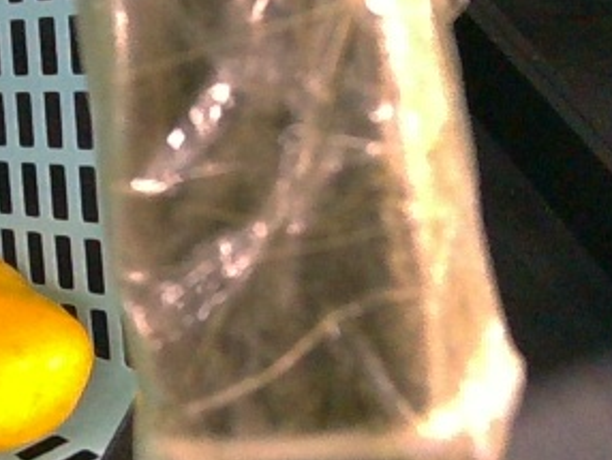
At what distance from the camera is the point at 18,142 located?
11.94 inches

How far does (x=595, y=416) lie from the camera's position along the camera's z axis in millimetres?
745

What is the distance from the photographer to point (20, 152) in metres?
0.304

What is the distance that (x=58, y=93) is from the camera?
0.287m

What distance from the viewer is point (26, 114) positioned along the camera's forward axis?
298 millimetres

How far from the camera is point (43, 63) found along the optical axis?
0.941 ft

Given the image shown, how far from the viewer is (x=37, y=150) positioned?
29.9 centimetres

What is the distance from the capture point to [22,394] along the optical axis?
0.275 meters
